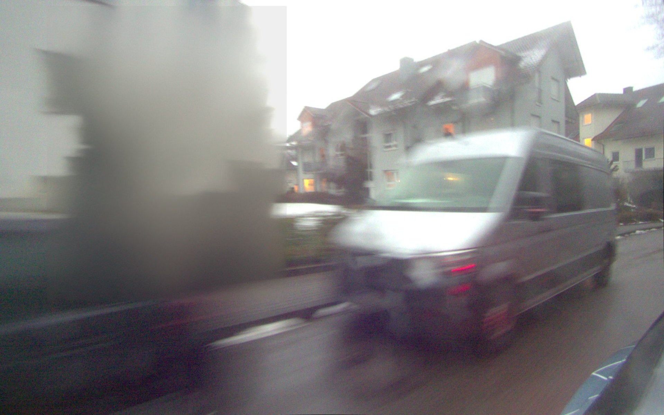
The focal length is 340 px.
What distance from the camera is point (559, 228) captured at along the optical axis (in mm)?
4528

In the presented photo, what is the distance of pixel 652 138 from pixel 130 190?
152ft

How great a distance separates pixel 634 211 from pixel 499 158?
2589 centimetres

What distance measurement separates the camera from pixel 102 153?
28.2ft

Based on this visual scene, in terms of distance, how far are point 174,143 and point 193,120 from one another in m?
0.91

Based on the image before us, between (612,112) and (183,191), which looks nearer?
(183,191)

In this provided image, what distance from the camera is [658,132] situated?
33.7m

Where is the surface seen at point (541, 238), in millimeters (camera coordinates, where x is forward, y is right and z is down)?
(3739, 2326, 362)

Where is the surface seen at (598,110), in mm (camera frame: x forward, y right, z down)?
(40088, 31605, -10487)

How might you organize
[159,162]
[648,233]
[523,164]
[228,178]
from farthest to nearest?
[648,233]
[228,178]
[159,162]
[523,164]

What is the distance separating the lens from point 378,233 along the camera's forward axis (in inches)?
150

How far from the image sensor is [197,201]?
10009 mm

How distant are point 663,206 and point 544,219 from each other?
1250 inches

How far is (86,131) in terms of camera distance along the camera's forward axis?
8.42m

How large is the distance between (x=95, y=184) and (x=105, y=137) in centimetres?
115

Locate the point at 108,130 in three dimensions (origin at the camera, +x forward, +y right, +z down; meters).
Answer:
(8.67, -5.54, -1.79)

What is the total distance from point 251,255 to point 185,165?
5.16 metres

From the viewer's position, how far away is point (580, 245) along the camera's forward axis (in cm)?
500

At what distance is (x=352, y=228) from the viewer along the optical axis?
13.9 ft

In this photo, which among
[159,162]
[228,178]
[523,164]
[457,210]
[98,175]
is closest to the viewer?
[457,210]

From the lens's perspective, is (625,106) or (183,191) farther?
(625,106)

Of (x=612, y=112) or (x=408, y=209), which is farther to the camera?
(x=612, y=112)

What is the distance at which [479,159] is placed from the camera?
438 centimetres
